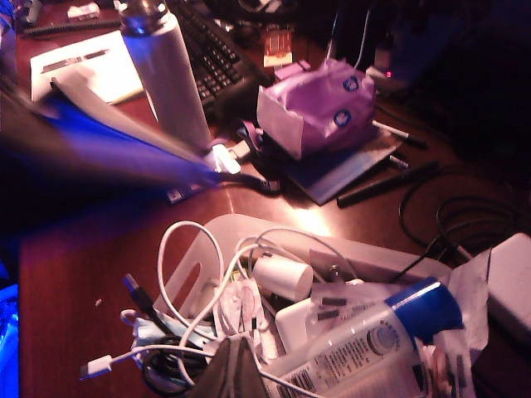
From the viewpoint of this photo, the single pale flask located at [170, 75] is 452 millimeters away.
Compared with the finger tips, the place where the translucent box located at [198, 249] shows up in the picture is higher.
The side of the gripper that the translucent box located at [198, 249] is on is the left.
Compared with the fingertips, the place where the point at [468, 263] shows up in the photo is higher.
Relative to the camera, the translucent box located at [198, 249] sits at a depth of 338 millimeters.
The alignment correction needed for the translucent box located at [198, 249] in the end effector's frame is 59 millimeters left and 134 millimeters down.
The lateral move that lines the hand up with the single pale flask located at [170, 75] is 119 millimeters left.
